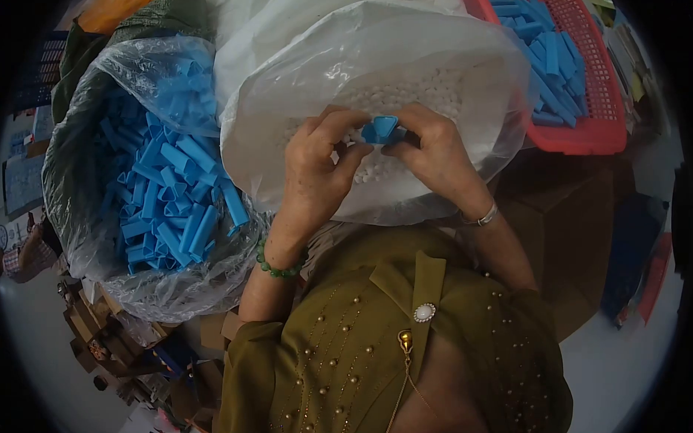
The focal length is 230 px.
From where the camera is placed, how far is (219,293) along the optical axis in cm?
36.9

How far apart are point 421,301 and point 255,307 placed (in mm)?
203

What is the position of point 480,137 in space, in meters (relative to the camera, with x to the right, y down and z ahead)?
(0.179, -0.107, 0.256)

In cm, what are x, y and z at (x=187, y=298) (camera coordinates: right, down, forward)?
(-32.0, 16.4, 35.8)

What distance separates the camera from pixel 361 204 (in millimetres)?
314

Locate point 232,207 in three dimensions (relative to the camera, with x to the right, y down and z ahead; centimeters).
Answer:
(-18.8, -1.5, 34.4)

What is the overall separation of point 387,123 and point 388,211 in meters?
0.11

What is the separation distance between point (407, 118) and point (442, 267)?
157 millimetres

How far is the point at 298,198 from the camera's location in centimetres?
19.8

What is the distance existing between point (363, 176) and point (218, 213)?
0.25 meters

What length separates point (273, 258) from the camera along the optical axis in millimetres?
229

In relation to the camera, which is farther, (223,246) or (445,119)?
(223,246)

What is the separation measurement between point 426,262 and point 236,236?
313 mm

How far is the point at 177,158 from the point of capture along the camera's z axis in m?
0.28

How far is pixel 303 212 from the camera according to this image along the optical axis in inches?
7.92

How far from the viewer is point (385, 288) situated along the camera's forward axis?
21.2cm

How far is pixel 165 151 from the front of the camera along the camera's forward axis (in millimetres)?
285

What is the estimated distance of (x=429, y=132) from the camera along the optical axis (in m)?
0.20

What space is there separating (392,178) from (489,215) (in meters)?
0.14
